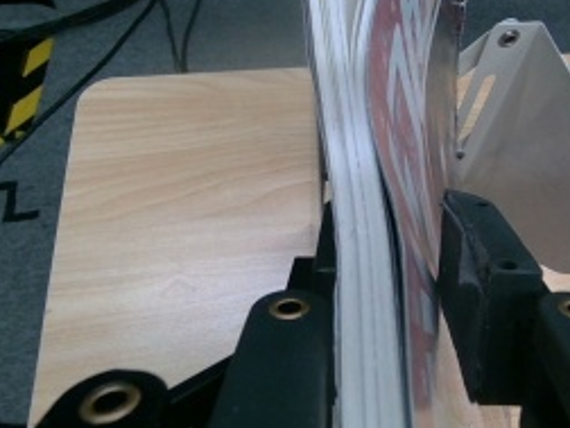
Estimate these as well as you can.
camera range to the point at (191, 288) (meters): 0.32
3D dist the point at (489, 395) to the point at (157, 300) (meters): 0.26
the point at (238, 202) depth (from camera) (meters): 0.34
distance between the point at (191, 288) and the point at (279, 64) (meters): 1.01
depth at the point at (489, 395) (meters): 0.08
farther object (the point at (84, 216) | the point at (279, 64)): point at (279, 64)
